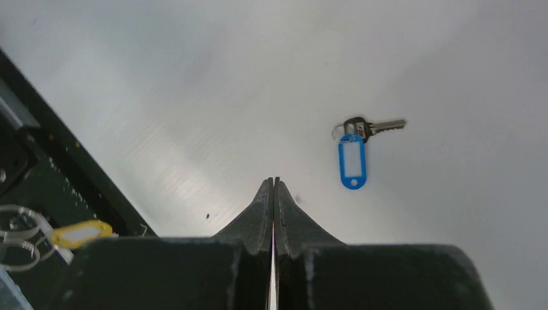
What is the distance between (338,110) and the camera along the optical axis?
250 mm

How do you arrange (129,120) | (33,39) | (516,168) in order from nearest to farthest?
(516,168), (129,120), (33,39)

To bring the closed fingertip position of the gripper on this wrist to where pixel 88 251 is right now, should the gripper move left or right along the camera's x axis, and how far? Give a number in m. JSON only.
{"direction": "left", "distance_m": 0.021}

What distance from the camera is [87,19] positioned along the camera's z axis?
29.3 cm

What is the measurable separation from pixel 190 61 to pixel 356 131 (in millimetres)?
173

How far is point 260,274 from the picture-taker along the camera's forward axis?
46 mm

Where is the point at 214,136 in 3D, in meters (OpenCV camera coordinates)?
(-0.059, -0.018, 0.268)

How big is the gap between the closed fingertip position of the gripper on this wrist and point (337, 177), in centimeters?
11.4

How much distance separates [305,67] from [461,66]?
0.432 ft

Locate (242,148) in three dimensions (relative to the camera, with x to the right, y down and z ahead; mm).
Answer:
(-32, -6, 263)

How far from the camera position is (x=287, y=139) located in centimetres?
25.7

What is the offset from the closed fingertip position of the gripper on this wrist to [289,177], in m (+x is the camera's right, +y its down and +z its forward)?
(0.014, 0.004, 0.106)

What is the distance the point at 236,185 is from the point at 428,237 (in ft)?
0.572

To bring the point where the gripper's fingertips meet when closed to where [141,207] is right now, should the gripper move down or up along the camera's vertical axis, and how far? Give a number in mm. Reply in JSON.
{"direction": "down", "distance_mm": 36}

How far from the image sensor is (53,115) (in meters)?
0.300

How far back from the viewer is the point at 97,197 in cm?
29.1

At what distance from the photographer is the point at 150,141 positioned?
0.915 feet

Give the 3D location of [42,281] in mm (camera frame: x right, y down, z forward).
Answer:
(-245, 132, 289)

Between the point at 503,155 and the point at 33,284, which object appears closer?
the point at 503,155

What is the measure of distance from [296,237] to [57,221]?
32.3 cm

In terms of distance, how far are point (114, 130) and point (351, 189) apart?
24.3cm

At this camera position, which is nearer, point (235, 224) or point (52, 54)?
point (235, 224)

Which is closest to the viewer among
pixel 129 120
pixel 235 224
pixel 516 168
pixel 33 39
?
pixel 235 224

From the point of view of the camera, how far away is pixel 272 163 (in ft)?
0.849

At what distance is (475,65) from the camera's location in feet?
0.764

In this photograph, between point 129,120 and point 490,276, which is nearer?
point 490,276

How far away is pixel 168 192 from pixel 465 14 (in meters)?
0.313
